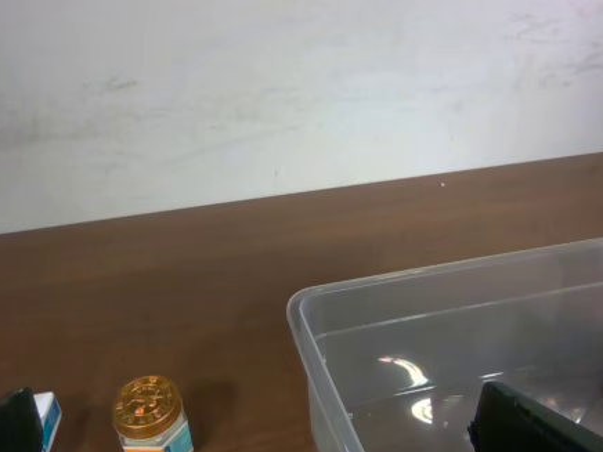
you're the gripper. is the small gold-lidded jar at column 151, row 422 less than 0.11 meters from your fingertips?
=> No
